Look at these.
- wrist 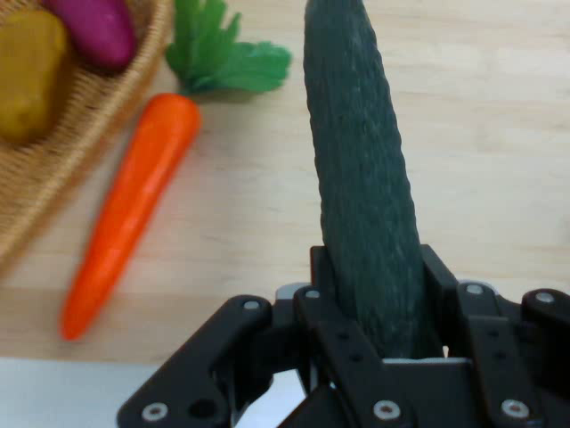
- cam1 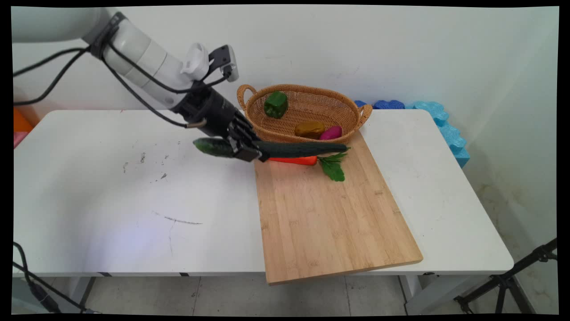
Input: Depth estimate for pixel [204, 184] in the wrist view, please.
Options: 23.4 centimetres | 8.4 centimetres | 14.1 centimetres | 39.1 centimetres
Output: 39.1 centimetres
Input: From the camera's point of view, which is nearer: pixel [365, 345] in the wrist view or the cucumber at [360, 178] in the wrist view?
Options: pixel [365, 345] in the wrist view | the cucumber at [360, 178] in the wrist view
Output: pixel [365, 345] in the wrist view
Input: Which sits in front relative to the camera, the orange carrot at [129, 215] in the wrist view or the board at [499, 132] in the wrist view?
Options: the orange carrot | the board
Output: the orange carrot
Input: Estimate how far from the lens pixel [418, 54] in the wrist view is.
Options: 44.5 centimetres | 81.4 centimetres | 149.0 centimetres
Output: 44.5 centimetres
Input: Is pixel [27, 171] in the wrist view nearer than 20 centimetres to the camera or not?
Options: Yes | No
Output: No
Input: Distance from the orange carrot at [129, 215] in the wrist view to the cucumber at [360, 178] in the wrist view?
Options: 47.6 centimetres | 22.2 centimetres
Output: 22.2 centimetres
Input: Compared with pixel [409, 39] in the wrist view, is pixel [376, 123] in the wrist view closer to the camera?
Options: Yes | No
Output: Yes
